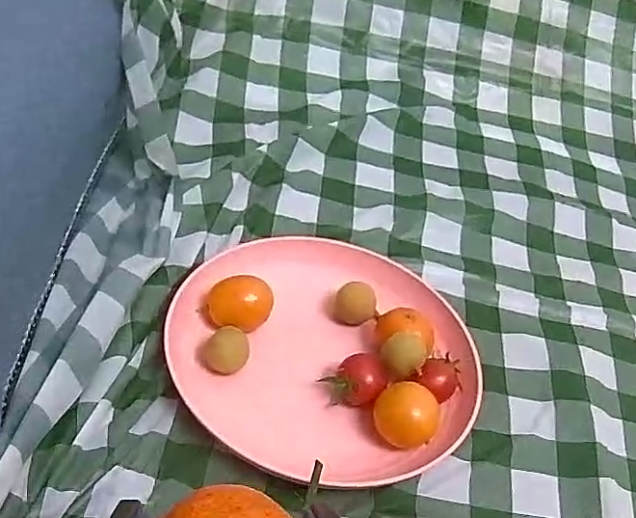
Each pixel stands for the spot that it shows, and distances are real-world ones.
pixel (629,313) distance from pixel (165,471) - 398mm
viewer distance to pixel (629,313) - 555mm
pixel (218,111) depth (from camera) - 632mm
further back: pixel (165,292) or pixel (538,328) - pixel (538,328)
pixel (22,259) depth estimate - 365mm
